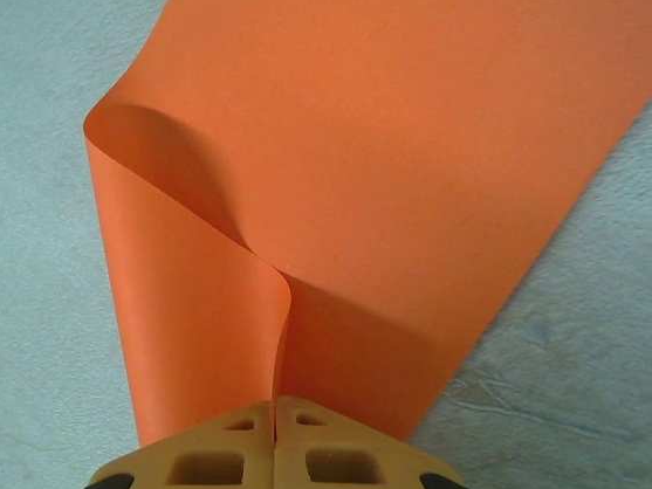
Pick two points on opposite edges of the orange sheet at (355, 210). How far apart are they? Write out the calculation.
Physical span: about 9.8 cm
Edges: (98, 210), (568, 210)
Span in pixels = 568 - 98 = 470 px
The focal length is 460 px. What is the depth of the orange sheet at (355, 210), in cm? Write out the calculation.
Distance from the camera = focal length * physical span / span in pixels = 460 * 9.8 / 470 = 9.6 cm
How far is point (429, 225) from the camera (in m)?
0.081
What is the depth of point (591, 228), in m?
0.071
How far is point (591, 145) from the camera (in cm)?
7.1
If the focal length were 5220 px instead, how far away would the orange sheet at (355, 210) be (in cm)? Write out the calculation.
Distance from the camera = focal length * physical span / span in pixels = 5220 * 9.8 / 470 = 108.8 cm
